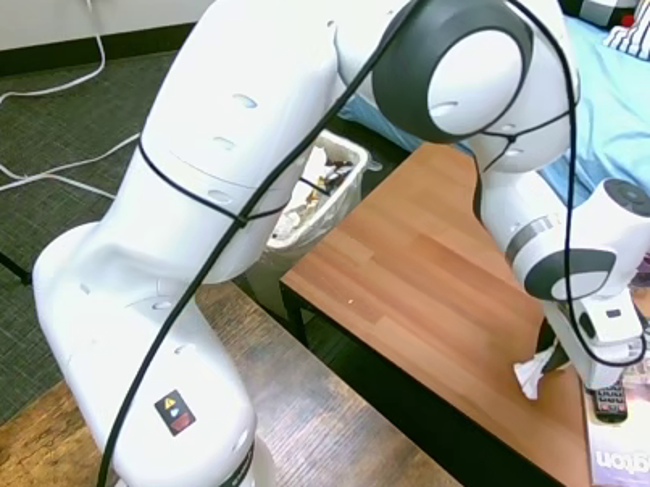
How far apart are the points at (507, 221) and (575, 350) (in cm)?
22.6
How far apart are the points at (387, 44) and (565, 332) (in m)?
0.61
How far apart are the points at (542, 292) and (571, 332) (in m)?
0.17
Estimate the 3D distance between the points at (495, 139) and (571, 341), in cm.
42.4
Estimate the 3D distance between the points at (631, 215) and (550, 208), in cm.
8.5
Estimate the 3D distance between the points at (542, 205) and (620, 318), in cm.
17.6
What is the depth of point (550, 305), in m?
0.87
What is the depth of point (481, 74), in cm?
35.9
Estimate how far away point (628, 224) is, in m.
0.69
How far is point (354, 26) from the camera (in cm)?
38.5
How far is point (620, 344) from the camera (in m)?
0.76
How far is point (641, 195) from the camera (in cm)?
69.5
